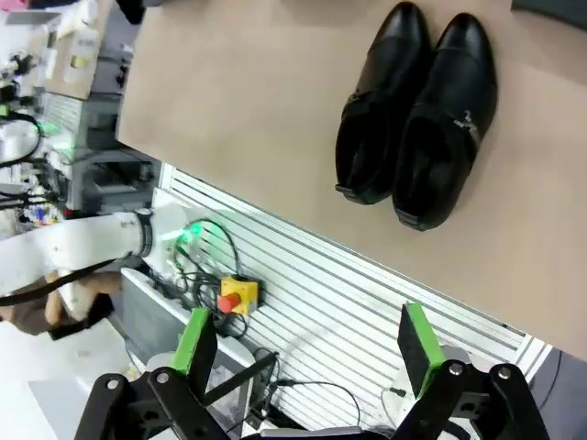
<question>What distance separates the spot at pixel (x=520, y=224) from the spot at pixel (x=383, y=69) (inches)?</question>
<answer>9.5 in</answer>
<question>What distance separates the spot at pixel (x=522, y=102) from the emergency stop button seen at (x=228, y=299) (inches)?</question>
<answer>25.2 in</answer>
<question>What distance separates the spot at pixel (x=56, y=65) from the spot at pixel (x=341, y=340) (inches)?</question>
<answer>91.4 in</answer>
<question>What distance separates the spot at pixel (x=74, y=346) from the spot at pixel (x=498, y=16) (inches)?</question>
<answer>136.5 in</answer>
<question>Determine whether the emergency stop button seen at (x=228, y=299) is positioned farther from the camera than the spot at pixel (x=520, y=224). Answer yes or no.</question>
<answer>Yes</answer>
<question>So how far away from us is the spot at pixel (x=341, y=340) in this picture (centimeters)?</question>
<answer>65.2 cm</answer>
